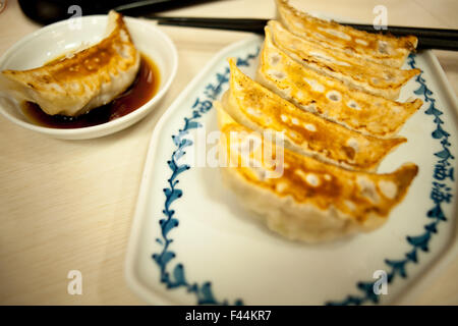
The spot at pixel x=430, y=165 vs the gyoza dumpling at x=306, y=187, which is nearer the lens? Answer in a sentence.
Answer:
The nearer one is the gyoza dumpling at x=306, y=187.
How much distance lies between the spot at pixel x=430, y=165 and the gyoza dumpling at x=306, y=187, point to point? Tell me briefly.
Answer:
Around 8.0 cm, point to point.
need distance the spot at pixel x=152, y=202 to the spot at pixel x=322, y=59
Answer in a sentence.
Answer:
I'd say 13.6 cm.
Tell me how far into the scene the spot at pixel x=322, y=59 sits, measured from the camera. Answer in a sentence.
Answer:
The spot at pixel x=322, y=59 sits about 21.3 cm away.
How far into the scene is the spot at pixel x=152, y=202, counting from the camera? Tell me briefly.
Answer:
Looks like 16.6 cm.
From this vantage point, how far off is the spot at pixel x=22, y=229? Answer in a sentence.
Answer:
Its depth is about 16.8 cm.
